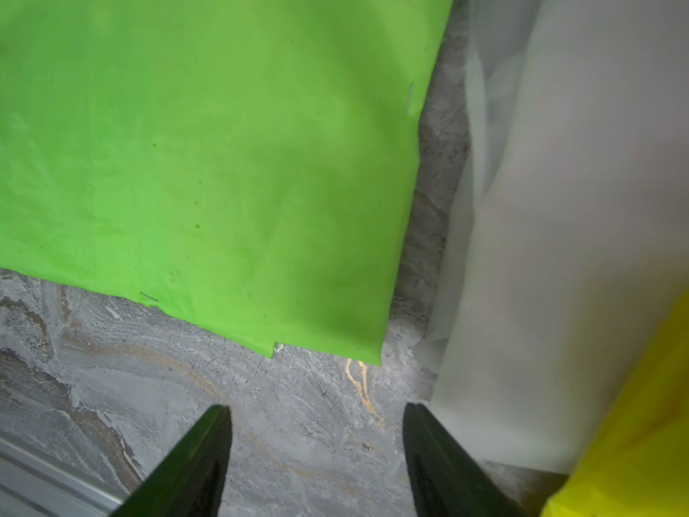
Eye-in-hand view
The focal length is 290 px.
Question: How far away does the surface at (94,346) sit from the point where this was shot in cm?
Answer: 18.1

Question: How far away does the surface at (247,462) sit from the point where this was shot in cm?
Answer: 17.7

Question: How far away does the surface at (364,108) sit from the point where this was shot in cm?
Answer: 11.8

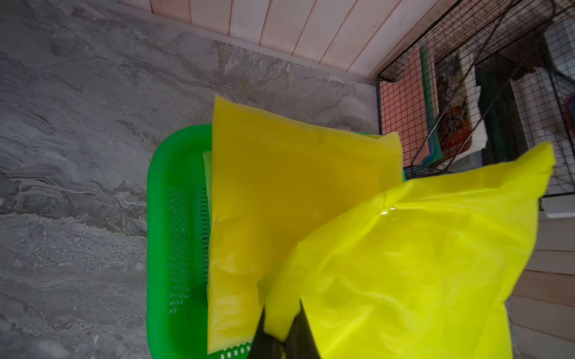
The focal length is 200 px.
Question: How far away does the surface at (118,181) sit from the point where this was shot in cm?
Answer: 28.8

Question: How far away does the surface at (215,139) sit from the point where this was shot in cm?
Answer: 22.6

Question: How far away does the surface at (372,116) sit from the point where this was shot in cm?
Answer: 47.1

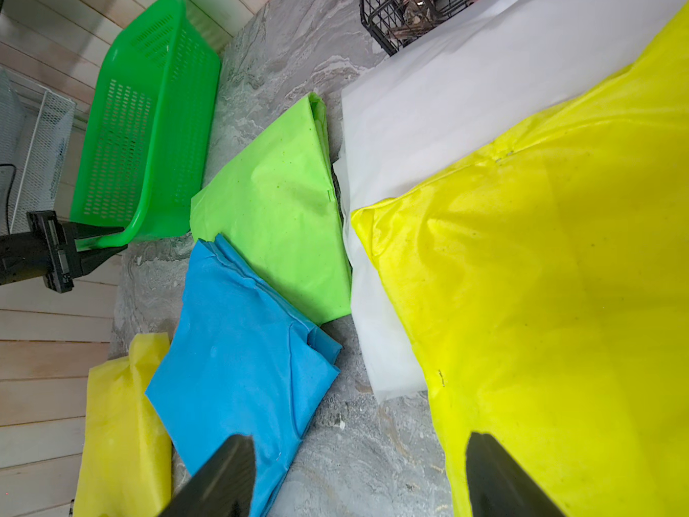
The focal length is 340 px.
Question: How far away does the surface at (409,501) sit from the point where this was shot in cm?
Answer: 25.3

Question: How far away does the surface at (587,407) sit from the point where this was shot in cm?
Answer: 14.4

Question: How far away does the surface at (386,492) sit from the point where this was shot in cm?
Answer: 26.7

